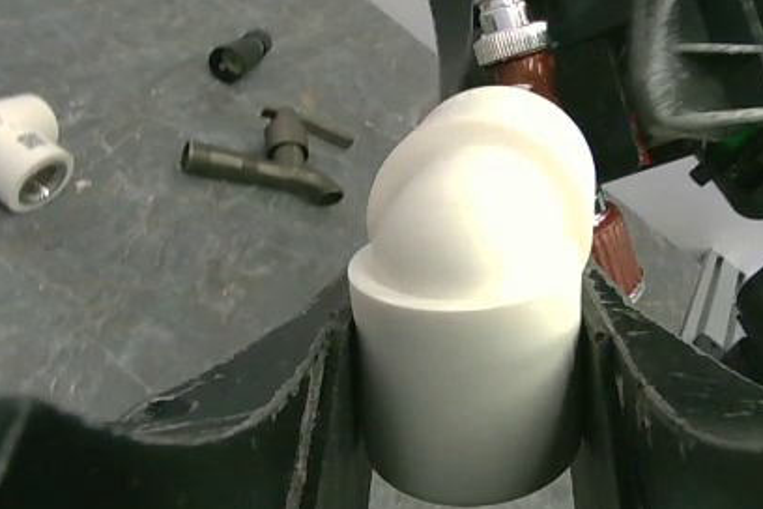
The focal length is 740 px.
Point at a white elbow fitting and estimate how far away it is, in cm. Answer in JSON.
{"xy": [470, 264], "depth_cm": 9.8}
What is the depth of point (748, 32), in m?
0.233
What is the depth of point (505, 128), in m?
0.111
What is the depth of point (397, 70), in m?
0.757
